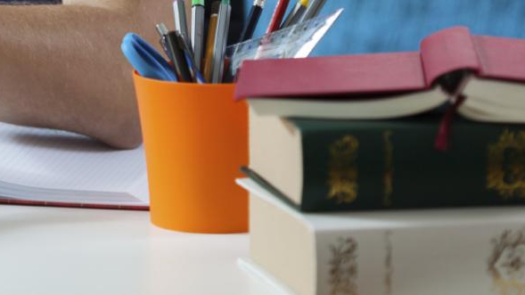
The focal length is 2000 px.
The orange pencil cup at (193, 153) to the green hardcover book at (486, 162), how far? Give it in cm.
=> About 21.8 centimetres apart.
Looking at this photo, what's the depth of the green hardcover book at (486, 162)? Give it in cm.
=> About 107.5 centimetres from the camera.
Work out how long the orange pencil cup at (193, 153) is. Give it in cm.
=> Probably 9.5 centimetres.
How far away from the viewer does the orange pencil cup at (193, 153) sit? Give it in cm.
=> Somewhere near 124.0 centimetres.
